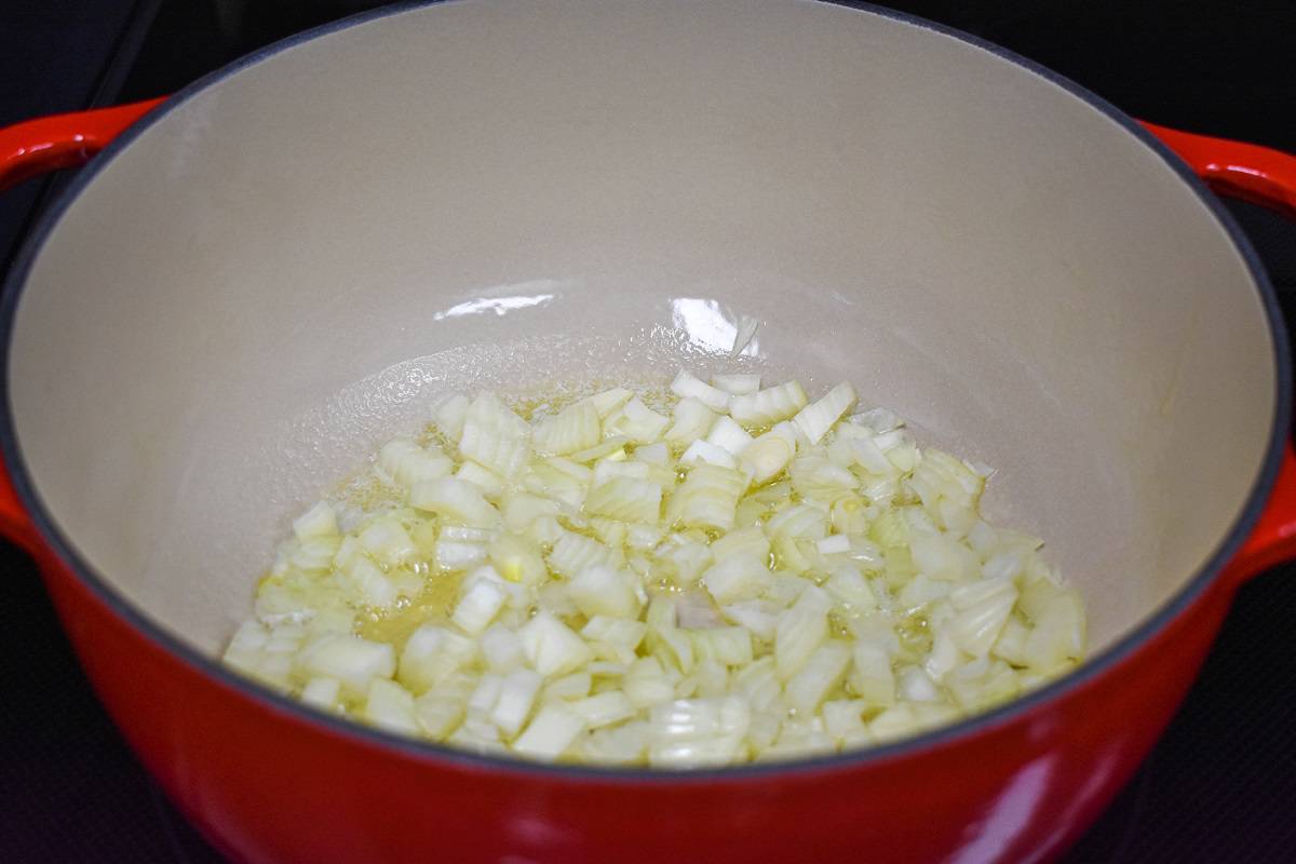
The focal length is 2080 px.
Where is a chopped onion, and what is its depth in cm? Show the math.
Position in the image: (659, 580)
Edge pixels: (264, 586), (1061, 580)
Size in the image = √((1061 − 264)² + (586 − 580)²) = 797 px
Actual size ≈ 18.3 cm
Depth = focal length × actual size / size in the image = 2080 × 18.3 / 797 = 47.8 cm
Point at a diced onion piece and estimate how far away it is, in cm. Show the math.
Position in the image: (698, 731)
Edge pixels: (648, 745), (750, 719)
Size in the image = √((750 − 648)² + (745 − 719)²) = 105 px
Actual size ≈ 2.1 cm
Depth = focal length × actual size / size in the image = 2080 × 2.1 / 105 = 41.6 cm
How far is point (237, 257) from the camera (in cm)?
49.9
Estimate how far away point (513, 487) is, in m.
0.508
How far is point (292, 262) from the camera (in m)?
0.512
